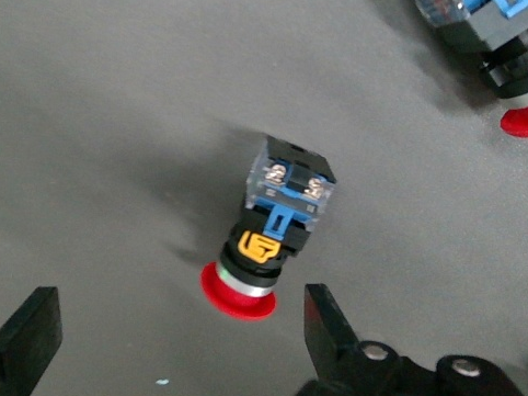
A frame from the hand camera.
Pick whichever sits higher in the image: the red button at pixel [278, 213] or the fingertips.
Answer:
the red button at pixel [278, 213]
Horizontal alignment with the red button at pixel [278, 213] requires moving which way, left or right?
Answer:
right
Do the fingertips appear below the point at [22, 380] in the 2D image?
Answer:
no
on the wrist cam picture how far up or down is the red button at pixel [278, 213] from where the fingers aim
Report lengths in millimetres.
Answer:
up by 38 millimeters
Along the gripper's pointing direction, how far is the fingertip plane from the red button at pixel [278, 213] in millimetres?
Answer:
around 7 millimeters
